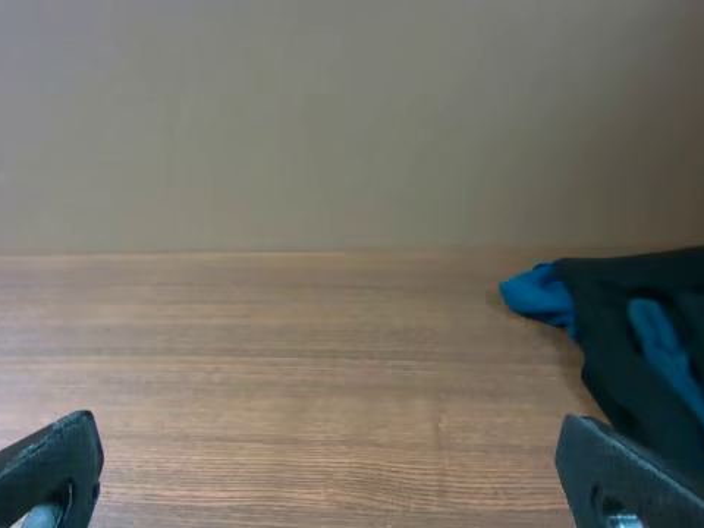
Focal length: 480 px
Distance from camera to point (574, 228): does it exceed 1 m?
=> no
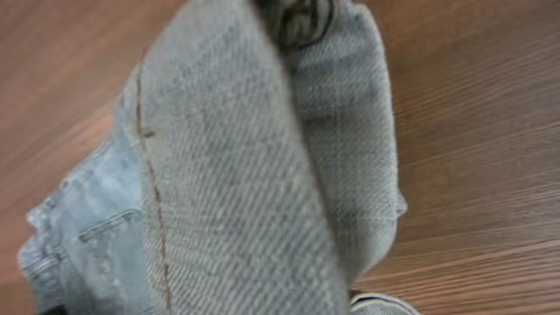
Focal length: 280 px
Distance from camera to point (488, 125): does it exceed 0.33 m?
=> no
